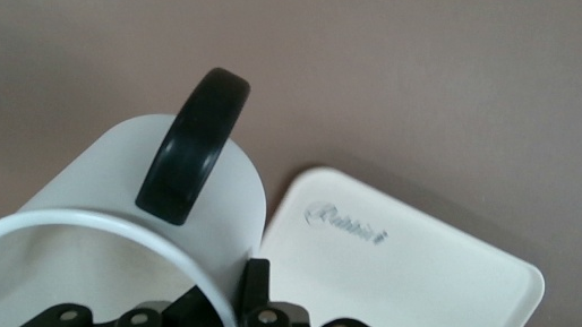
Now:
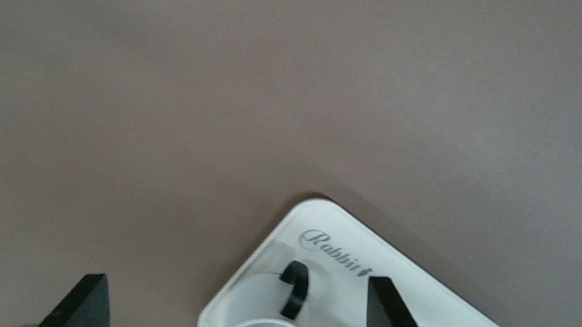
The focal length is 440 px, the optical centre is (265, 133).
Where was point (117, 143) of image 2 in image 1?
hidden
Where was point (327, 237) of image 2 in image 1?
[333, 206]
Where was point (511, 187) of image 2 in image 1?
[511, 116]
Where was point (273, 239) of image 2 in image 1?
[278, 221]
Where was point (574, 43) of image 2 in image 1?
out of view
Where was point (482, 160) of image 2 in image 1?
[478, 93]
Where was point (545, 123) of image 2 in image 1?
[532, 43]
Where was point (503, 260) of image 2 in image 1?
[518, 195]
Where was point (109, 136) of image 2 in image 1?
[80, 145]
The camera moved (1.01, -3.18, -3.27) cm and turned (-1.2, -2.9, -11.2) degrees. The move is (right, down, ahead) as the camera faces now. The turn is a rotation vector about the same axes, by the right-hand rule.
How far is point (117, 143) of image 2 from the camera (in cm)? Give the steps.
Same point in image 1: hidden, so can't triangulate
Depth ≈ 44.3 cm
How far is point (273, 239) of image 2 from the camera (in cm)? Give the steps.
Same point in image 1: (278, 221)
Lens distortion: small
Without the rotation = (278, 221) rotated by (1.2, 2.9, 11.2) degrees = (284, 215)
Parallax in y = 215 − 239 = -24 px
Pixels from centre = 215 − 133 = 82 px
Depth = (focal length × move down − pixels from centre × move ahead) / parallax = (440 × (-3.18) − 82 × (-3.27)) / (-24) = (-1399.2 − (-268.14)) / (-24) = -1131.06 / (-24) = 47.1 cm
